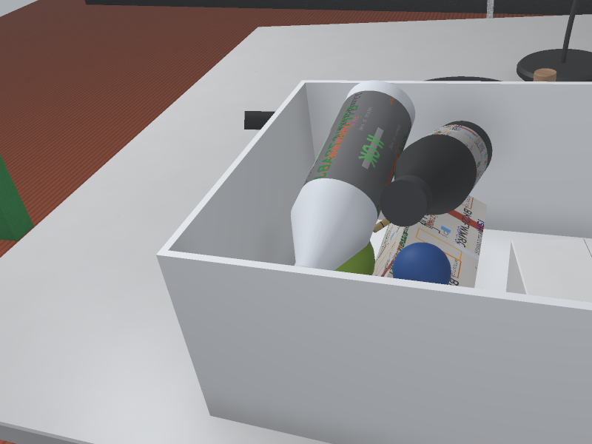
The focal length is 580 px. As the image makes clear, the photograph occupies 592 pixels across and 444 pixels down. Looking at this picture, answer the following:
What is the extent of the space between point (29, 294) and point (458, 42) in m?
0.895

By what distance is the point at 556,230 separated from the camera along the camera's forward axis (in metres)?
0.608

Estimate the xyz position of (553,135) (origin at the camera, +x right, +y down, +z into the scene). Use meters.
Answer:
(0.244, -0.082, 0.551)

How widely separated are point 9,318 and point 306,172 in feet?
1.165

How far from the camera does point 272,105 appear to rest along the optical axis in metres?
1.001

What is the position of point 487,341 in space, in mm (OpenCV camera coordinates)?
(109, 68, 333)

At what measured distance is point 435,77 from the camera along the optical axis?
1010 mm

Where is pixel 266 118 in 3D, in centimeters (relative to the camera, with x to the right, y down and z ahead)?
(-3.5, -12.0, 67.4)

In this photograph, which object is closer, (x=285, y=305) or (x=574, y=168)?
(x=285, y=305)

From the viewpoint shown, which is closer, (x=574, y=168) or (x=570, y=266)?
(x=570, y=266)

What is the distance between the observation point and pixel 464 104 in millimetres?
563

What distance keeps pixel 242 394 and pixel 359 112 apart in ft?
0.829

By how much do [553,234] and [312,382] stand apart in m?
0.343

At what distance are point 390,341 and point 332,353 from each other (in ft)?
0.145

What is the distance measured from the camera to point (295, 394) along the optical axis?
0.425 metres

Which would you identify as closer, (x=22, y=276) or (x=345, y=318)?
(x=345, y=318)

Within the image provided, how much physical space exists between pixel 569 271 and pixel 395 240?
139 mm

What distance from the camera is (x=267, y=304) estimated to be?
1.240 ft

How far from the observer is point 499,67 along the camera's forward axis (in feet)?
3.308

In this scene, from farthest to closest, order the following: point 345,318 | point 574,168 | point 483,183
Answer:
point 483,183 → point 574,168 → point 345,318

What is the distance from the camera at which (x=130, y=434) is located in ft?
1.571

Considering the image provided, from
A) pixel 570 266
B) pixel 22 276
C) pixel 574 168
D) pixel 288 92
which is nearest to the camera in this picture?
pixel 570 266

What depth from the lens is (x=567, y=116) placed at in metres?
0.537
